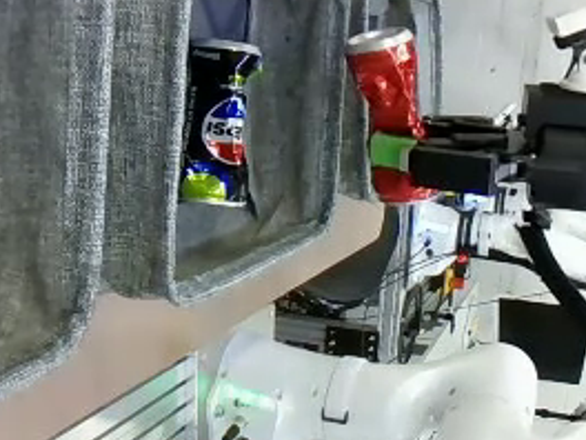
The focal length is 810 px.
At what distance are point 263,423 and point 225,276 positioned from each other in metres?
0.523

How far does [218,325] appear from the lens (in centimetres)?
67.0

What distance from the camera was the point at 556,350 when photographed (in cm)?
287.9

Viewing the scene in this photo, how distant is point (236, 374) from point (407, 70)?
53.6cm

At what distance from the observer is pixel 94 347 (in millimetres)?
496

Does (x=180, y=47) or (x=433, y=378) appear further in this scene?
(x=433, y=378)

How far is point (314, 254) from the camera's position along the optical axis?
2.883 feet

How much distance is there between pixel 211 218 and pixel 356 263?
1087 millimetres

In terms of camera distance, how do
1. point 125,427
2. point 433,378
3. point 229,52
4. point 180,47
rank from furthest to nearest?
point 433,378, point 125,427, point 229,52, point 180,47

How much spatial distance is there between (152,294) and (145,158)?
2.84 inches

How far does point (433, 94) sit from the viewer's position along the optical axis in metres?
0.982

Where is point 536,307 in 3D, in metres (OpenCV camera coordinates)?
(0.904, 0.315, 2.883)

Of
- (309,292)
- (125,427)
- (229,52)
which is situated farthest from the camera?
(309,292)

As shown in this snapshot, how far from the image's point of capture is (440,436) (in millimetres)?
859

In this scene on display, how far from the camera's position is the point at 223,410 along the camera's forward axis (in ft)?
3.177

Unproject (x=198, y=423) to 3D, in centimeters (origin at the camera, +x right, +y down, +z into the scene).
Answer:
(-11.7, 24.9, 96.5)

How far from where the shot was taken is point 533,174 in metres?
0.538

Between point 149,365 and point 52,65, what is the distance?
0.952 ft

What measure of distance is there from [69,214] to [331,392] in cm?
66.4

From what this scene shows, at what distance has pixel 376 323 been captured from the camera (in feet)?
6.821

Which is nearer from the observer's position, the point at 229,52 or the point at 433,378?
the point at 229,52

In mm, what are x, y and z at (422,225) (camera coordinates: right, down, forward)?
(337, 12, 2075)

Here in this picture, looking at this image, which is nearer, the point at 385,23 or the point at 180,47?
the point at 180,47
